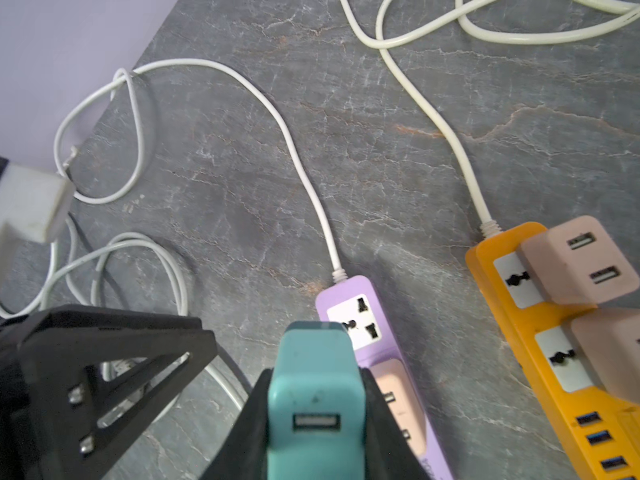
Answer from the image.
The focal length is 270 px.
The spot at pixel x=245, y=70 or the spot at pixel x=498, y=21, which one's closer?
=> The spot at pixel x=498, y=21.
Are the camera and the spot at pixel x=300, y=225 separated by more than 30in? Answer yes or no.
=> No.
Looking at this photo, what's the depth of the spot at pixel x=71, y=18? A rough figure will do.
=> ~14in.
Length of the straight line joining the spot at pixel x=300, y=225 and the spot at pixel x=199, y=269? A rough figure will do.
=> ~5in.
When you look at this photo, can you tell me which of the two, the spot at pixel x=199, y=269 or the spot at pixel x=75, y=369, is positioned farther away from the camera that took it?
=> The spot at pixel x=199, y=269.
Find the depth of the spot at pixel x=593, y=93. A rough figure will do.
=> ~9in.
